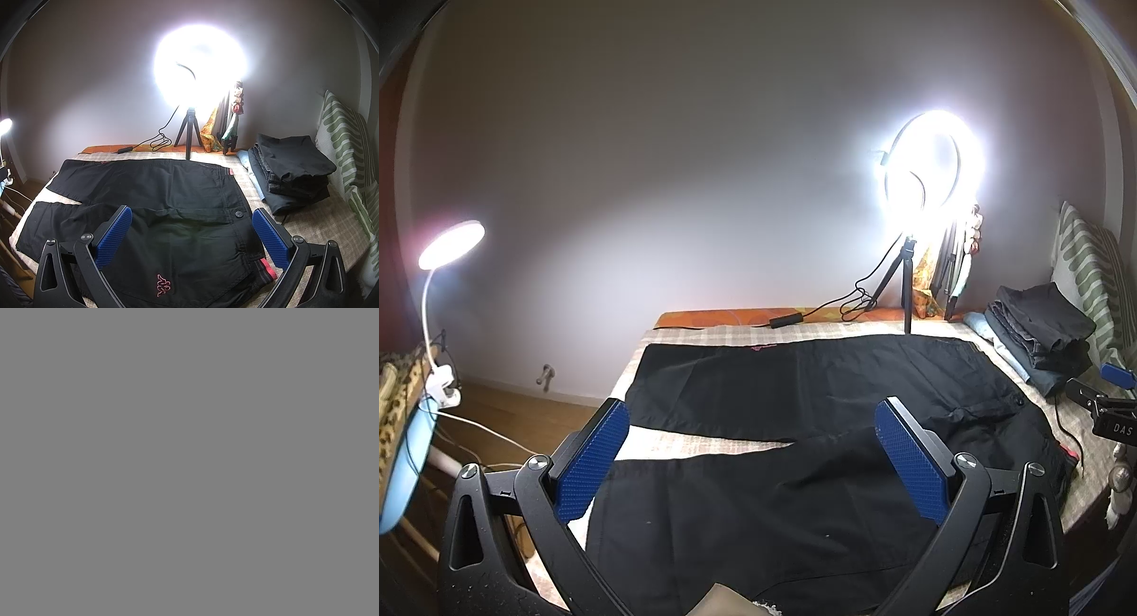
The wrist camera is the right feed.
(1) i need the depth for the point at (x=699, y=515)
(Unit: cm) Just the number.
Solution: 23.8
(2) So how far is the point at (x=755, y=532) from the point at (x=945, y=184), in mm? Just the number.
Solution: 667
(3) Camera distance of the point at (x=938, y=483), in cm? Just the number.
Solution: 6.0
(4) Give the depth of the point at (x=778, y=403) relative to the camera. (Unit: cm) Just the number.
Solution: 38.9
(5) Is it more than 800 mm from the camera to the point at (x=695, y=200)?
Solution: no
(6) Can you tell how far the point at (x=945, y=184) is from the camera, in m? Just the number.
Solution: 0.461
